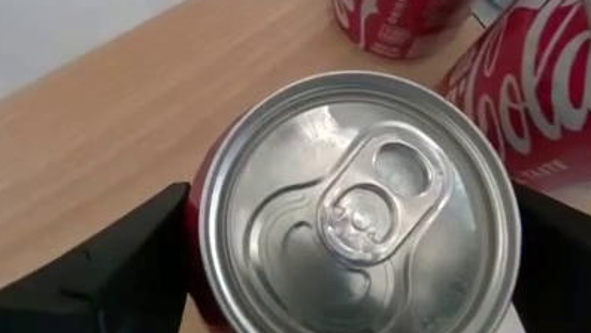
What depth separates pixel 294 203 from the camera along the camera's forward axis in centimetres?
8.4

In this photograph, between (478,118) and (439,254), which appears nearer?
(439,254)

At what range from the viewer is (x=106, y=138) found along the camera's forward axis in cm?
21.4

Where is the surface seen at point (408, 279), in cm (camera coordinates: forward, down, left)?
(8.2, 1.9, -1.9)

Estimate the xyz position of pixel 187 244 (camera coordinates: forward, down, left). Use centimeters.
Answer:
(9.0, 1.4, 2.0)

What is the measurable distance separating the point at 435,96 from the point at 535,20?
0.049m

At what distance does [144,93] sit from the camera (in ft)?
0.720

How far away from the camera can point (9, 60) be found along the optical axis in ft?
0.875

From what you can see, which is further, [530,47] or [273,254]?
[530,47]

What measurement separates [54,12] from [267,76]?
0.146 m

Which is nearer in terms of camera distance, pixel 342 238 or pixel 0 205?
pixel 342 238

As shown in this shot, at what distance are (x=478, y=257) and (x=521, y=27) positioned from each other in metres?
0.069

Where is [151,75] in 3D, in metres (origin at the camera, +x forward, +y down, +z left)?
(0.222, -0.042, 0.067)

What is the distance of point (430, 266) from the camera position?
0.083 metres

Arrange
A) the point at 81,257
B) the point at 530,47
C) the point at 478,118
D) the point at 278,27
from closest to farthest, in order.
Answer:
the point at 81,257
the point at 530,47
the point at 478,118
the point at 278,27

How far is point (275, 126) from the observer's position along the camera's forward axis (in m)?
0.087

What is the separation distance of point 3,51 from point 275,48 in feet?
0.528

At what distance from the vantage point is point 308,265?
8.2cm

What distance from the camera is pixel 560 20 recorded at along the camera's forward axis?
0.111 metres

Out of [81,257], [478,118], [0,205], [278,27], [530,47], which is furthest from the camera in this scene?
[278,27]

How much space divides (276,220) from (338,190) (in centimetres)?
1.2

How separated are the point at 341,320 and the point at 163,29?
18.6 cm

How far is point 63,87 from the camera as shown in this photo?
217mm
